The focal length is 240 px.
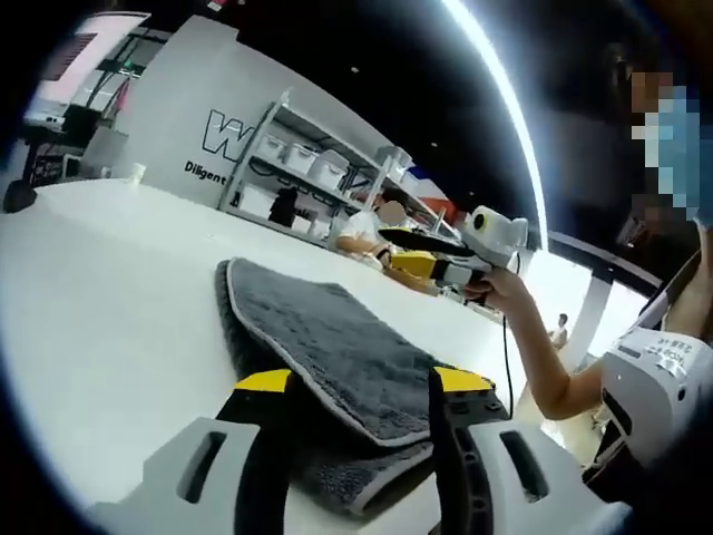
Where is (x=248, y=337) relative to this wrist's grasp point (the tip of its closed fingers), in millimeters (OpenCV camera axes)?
(-89, 7, 49)

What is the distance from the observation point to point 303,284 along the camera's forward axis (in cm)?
30.0

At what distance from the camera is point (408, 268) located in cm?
25.0

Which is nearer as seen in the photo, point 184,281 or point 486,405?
point 486,405

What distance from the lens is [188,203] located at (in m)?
0.544

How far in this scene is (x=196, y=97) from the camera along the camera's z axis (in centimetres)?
133.7

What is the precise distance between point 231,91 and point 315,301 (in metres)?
2.432

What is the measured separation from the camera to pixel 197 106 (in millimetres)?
1389

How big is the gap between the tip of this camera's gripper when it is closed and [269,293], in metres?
0.156

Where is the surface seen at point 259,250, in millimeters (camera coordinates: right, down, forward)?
(-182, -29, 397)

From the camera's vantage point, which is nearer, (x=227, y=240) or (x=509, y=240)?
(x=509, y=240)

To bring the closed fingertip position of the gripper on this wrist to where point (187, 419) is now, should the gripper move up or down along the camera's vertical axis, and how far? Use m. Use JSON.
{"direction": "down", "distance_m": 0.031}

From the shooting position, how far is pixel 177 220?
1.211ft

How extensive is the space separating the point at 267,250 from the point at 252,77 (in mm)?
2382

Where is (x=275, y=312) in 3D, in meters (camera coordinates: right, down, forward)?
(-0.082, 0.044, 0.215)

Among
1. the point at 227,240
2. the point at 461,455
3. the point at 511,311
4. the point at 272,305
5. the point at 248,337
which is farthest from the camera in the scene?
the point at 227,240

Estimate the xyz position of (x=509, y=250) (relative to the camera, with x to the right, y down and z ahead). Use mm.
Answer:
(190, -21, 263)

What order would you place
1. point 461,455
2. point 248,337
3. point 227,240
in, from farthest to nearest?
point 227,240
point 248,337
point 461,455

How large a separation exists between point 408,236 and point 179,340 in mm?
270

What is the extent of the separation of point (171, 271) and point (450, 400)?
11.10 inches

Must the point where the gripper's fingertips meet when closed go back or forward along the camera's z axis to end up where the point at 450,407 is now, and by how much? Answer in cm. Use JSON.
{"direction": "back", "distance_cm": 5.5}

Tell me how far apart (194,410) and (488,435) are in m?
0.139

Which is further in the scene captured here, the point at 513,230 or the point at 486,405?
the point at 513,230

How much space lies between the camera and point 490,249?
0.262 metres

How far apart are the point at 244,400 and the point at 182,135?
237.1cm

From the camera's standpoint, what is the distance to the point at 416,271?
0.249 meters

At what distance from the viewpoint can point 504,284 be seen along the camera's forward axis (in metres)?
0.264
